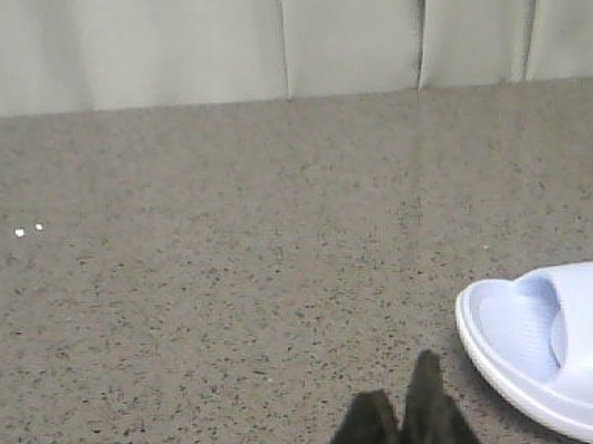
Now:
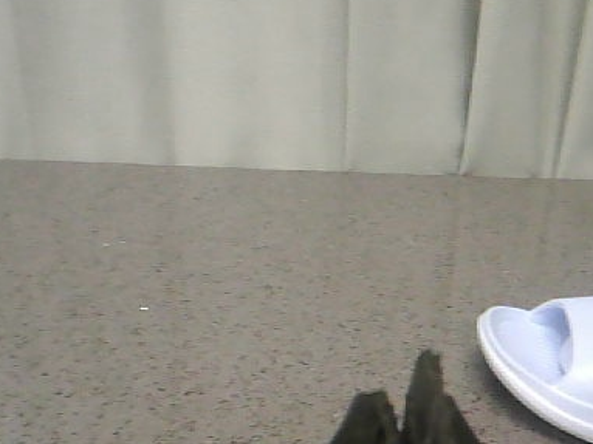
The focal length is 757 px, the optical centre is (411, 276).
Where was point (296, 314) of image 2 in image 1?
[247, 302]
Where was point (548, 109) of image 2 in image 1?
[512, 3]
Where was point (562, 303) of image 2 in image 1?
[550, 274]
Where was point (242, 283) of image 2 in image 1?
[182, 267]
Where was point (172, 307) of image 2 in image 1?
[103, 309]
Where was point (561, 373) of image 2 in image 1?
[554, 366]
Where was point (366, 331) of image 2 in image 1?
[328, 317]
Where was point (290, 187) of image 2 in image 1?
[228, 127]
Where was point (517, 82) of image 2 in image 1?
out of view
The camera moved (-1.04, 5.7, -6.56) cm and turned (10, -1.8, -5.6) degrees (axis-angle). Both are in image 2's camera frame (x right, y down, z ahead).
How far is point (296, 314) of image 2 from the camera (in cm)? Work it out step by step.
Same point in image 1: (247, 302)
Lens distortion: small
Corrected for the turn = (247, 302) rotated by (-10, 1.8, 5.6) degrees = (260, 420)
Shift in y = 420 - 314 = 106 px
Pixels from centre = 420 - 276 = 144 px
Depth = (focal length × move down - pixels from centre × move ahead) / shift = (757 × 5.7 - 144 × (-6.56)) / 106 = (4314.9 - (-944.64)) / 106 = 5259.54 / 106 = 49.6 cm
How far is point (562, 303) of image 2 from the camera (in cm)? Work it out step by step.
Same point in image 1: (550, 274)
Lens distortion: small
Corrected for the turn = (550, 274) rotated by (-10, 1.8, 5.6) degrees = (570, 423)
Shift in y = 423 - 303 = 120 px
Pixels from centre = 423 - 276 = 147 px
Depth = (focal length × move down - pixels from centre × move ahead) / shift = (757 × 5.7 - 147 × (-6.56)) / 120 = (4314.9 - (-964.32)) / 120 = 5279.22 / 120 = 44.0 cm
